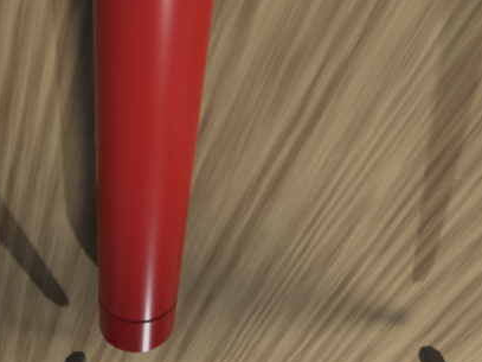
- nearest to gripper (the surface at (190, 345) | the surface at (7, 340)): the surface at (190, 345)
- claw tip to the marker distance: 8 centimeters
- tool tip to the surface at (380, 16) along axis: 1 centimeter
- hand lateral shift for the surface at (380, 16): 2 centimeters right
